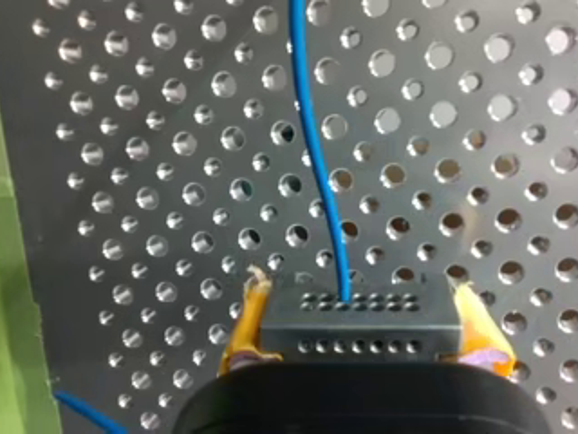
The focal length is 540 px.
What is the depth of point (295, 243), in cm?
21.6
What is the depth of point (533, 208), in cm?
19.7
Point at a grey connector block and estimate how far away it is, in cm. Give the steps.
Position in the image: (398, 324)
Opposite edges: (264, 318), (457, 318)
Apparent size = 457 − 264 = 193 px
True size ≈ 4.2 cm
Distance from the camera = focal length × true size ÷ apparent size = 540 × 4.2 ÷ 193 = 11.8 cm
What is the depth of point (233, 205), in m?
0.215
